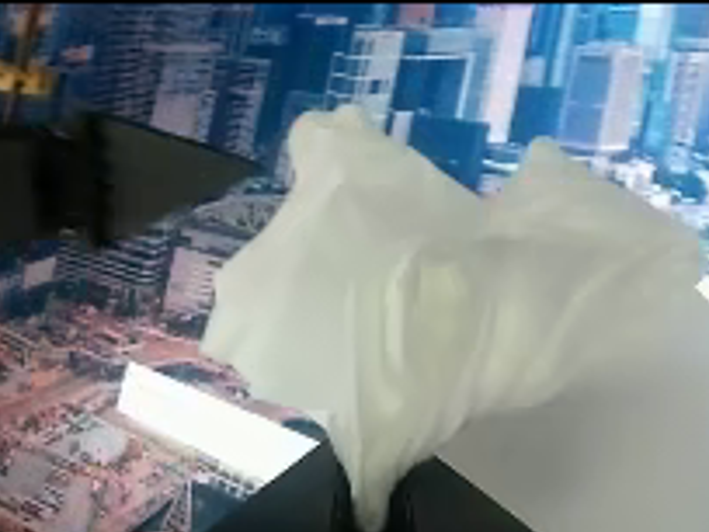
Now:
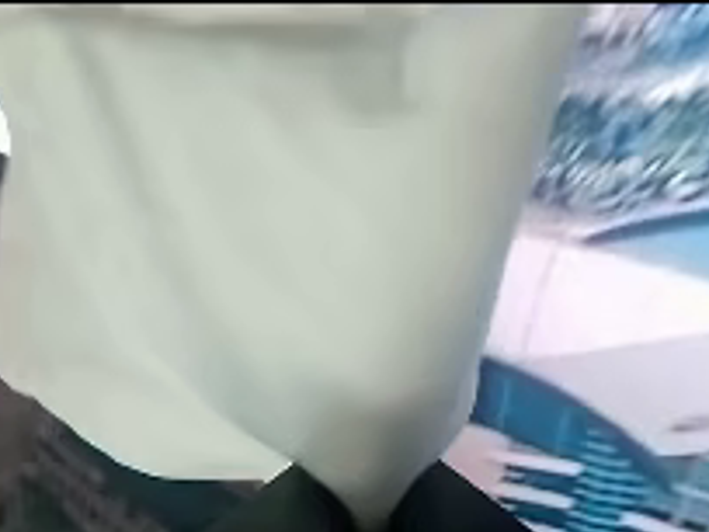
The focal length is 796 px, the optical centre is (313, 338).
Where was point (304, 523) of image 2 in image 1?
on the gripper
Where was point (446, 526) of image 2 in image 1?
on the gripper
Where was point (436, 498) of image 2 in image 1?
on the gripper
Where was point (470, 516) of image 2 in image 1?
on the gripper
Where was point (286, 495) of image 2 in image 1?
on the gripper
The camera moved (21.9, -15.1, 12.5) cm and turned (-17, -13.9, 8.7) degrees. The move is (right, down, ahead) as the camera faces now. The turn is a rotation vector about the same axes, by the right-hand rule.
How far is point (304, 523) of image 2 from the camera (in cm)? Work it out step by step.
Match in image 1: it moves with the camera, so can't triangulate
Depth ~ 11.8 cm
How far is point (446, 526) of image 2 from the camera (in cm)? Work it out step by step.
Match in image 1: it moves with the camera, so can't triangulate
Depth ~ 11.7 cm
